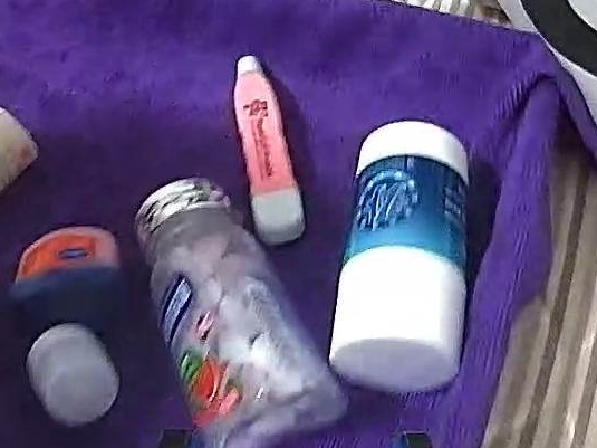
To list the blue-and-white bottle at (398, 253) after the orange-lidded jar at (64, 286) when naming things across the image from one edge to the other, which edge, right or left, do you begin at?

left

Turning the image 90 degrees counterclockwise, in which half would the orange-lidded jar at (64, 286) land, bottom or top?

bottom

